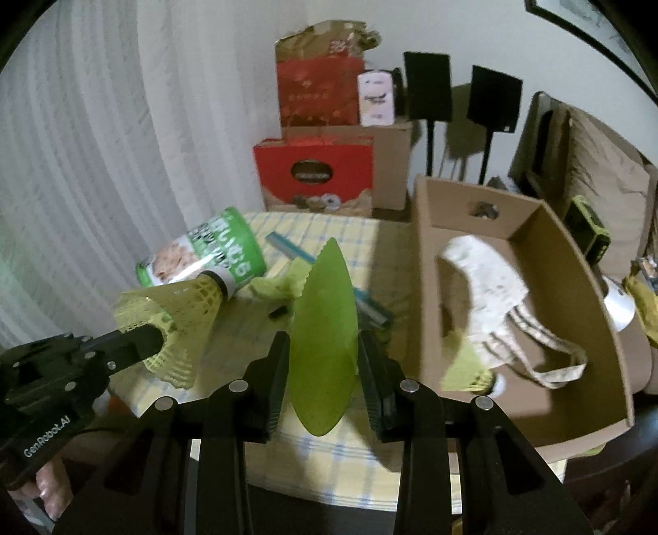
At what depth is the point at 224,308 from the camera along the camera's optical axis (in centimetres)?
30.5

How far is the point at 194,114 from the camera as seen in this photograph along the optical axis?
373mm

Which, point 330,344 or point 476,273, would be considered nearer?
point 330,344

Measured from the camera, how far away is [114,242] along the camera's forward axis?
1.215 ft

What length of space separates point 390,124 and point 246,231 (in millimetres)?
552

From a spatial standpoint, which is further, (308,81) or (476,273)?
(308,81)

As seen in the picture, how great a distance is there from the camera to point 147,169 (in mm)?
344

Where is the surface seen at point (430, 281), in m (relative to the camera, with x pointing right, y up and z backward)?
(0.086, -0.007, -0.192)

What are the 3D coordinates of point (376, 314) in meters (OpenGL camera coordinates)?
(0.060, -0.047, -0.278)

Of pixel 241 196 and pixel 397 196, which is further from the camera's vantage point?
pixel 397 196

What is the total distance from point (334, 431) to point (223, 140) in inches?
22.27

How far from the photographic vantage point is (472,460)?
0.05 m

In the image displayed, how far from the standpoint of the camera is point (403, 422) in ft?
0.21

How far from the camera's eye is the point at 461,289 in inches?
7.55

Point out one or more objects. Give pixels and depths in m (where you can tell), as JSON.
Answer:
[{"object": "white cloth bag", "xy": [490, 288], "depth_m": 0.222}, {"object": "blue comb", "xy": [374, 312], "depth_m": 0.280}, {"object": "open cardboard box", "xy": [592, 313]}, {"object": "curtain", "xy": [103, 144]}]

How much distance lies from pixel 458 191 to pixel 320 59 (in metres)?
0.51

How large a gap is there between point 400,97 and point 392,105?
0.13 meters

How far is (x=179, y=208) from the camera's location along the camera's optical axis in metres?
0.41
